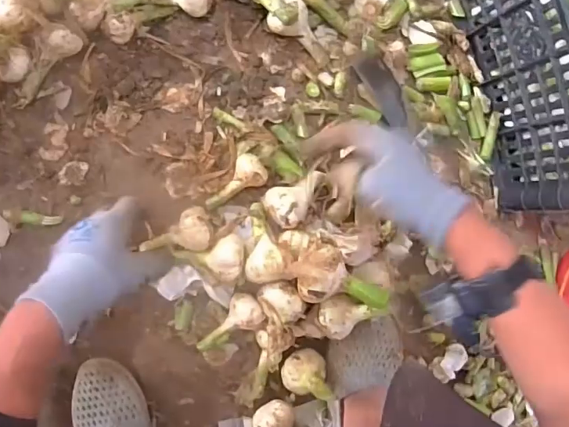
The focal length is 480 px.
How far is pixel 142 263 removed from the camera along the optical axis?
0.372 meters

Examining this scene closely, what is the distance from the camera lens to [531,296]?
1.159ft

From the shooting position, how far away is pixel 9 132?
0.527 metres

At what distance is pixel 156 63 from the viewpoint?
21.79 inches

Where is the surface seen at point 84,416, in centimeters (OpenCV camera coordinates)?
(-22.6, 23.2, 48.6)

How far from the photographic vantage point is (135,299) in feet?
1.781

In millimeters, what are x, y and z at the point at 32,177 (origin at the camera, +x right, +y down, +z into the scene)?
(-300, -48, 523)

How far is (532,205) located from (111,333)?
0.561 meters

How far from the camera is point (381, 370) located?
1.857ft

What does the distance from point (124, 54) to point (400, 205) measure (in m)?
0.376

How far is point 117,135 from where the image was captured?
0.545 metres

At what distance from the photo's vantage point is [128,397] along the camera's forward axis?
0.492 meters

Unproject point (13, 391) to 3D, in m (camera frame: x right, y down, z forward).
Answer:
(-0.182, 0.119, 0.275)

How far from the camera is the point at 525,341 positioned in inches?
13.98
